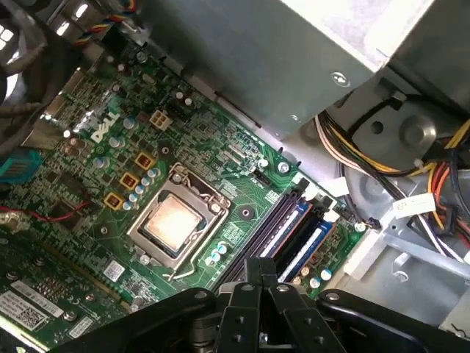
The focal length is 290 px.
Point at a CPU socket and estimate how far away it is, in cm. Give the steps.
Pixel: (186, 211)
Endpoints: (152, 257), (206, 182)
Size in the image = √((206 − 152)² + (257 − 182)²) = 92 px
Real size ≈ 6.8 cm
Distance from the camera = focal length × real size / size in the image = 290 × 6.8 / 92 = 21.4 cm
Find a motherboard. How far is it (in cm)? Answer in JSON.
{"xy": [154, 196], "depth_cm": 21.1}
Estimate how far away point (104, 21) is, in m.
0.176
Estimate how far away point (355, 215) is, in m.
0.213
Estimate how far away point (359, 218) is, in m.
0.212
